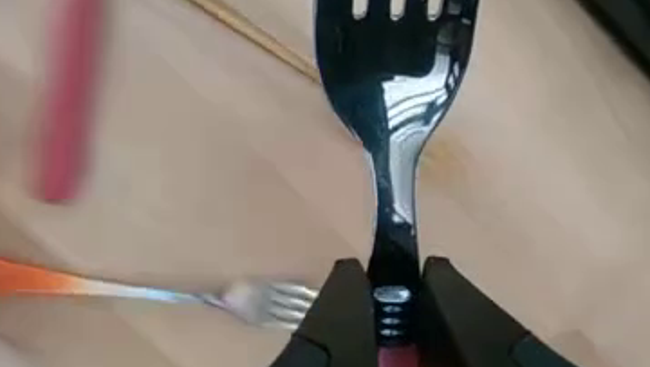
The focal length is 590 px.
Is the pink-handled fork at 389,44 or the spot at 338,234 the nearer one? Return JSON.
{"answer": "pink-handled fork at 389,44"}
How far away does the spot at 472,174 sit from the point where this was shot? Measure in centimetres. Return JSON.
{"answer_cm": 26.5}
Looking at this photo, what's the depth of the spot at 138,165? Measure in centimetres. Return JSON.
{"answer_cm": 25.8}
